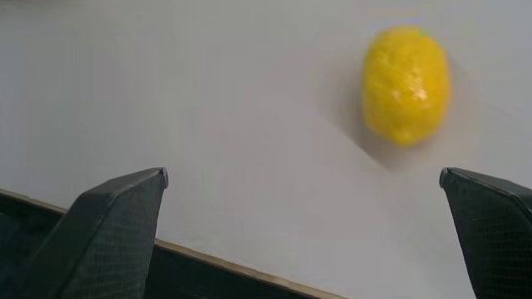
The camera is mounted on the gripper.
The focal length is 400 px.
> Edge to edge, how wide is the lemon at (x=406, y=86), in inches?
2 inches
